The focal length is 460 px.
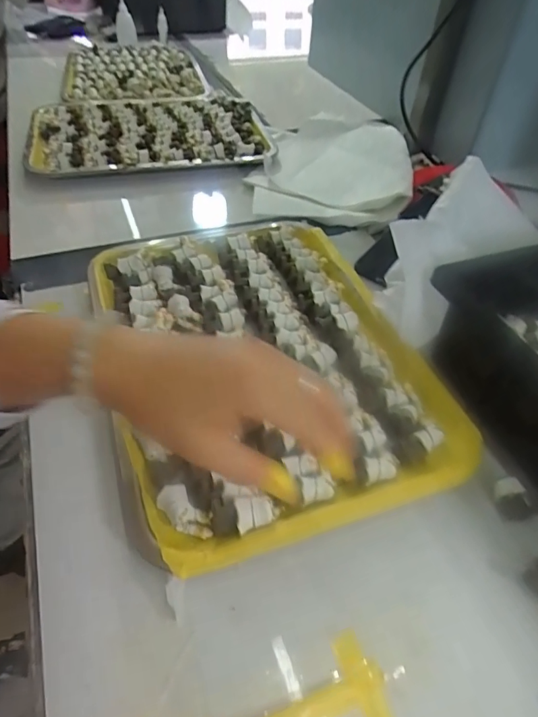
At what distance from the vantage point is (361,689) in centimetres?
25.3

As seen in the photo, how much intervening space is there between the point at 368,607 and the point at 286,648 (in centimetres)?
5.5

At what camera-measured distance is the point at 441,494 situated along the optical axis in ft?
1.045

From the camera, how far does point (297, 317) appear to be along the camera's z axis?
0.434 meters

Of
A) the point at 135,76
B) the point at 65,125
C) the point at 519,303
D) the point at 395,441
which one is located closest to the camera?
the point at 395,441

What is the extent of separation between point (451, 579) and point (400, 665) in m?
0.060

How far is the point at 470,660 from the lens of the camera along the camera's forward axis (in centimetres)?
26.2

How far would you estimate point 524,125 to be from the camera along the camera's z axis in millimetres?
673

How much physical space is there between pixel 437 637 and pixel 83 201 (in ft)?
2.102

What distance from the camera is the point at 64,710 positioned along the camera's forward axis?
24.3 cm

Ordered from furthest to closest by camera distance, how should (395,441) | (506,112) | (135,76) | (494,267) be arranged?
(135,76) > (506,112) > (494,267) > (395,441)

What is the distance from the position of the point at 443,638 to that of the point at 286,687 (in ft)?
0.315

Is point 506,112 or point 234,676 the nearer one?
point 234,676

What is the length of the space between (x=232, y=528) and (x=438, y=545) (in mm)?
136

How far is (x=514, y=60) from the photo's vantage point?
587 mm

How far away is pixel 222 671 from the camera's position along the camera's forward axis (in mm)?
255

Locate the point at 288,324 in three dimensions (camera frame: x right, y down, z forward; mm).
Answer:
(18, -31, 419)

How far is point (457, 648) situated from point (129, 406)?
234 mm

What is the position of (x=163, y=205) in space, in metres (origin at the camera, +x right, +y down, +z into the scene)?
(-0.151, -0.219, 0.651)

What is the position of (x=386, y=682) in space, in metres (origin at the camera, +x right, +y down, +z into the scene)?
(0.066, 0.182, 0.255)

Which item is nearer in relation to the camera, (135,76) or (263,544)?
(263,544)

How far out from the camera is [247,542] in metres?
0.286

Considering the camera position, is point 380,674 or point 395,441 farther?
point 395,441
